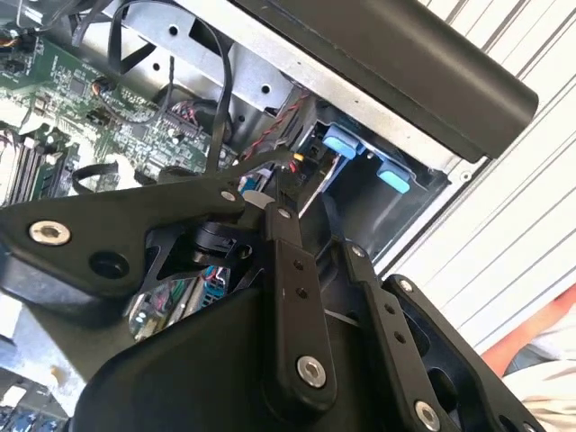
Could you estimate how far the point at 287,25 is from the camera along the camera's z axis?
13.5cm

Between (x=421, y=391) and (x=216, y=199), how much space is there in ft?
0.240

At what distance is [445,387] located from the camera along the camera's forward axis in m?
0.093

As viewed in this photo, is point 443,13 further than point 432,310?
Yes

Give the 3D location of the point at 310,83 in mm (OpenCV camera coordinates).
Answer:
(10, -54, 144)

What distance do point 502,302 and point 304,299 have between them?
41.7cm

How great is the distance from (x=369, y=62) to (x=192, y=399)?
0.130m

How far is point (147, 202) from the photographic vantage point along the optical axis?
8.8cm

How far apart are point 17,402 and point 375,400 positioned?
0.406 m

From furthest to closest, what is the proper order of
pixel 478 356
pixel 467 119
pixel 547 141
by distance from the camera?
pixel 547 141 → pixel 467 119 → pixel 478 356

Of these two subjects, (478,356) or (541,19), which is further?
(541,19)

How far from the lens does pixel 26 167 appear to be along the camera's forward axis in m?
0.319

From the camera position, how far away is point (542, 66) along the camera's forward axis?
29.0 centimetres

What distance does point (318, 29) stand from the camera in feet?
0.442

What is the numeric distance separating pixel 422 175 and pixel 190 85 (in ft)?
0.705

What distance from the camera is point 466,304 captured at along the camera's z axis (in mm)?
410

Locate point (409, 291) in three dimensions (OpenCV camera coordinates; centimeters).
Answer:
(4.0, 2.5, 11.5)

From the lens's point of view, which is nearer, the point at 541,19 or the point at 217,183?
the point at 217,183

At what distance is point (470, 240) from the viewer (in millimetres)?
369

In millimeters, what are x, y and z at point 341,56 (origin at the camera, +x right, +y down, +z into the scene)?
(21, -62, 139)

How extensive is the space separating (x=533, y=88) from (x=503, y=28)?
5.8 centimetres

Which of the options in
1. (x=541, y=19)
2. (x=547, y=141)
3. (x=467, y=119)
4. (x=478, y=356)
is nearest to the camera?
(x=478, y=356)

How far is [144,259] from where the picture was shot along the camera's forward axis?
73 millimetres
